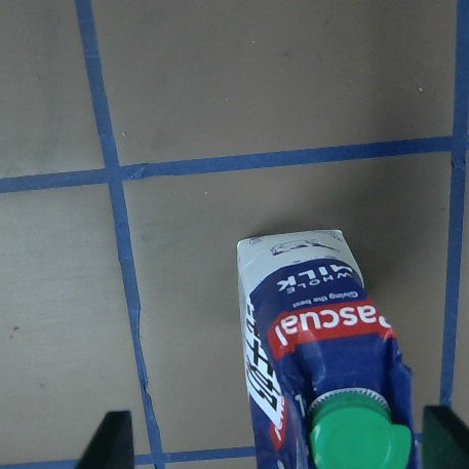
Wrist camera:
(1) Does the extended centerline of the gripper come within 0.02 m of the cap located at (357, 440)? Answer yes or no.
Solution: no
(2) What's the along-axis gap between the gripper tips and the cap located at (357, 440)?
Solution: Approximately 5 mm.
